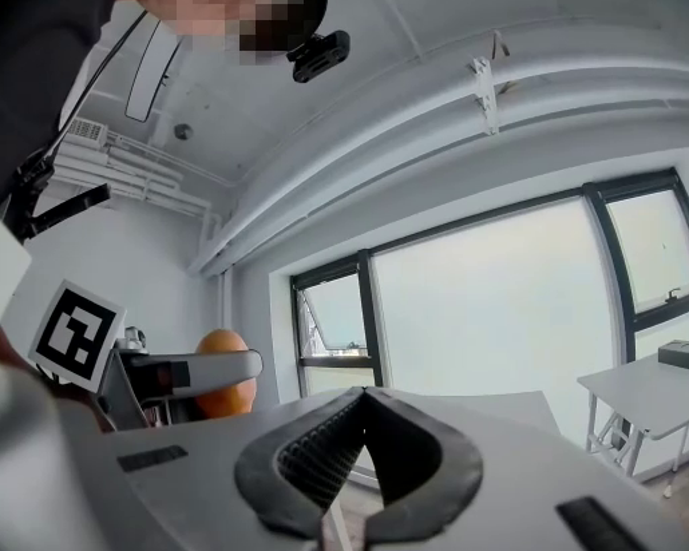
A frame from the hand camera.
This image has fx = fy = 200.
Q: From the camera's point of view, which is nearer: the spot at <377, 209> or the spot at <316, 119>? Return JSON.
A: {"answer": "spot at <377, 209>"}
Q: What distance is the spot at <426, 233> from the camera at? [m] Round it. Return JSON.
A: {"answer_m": 1.3}
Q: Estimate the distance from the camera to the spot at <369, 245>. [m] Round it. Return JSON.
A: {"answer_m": 1.5}
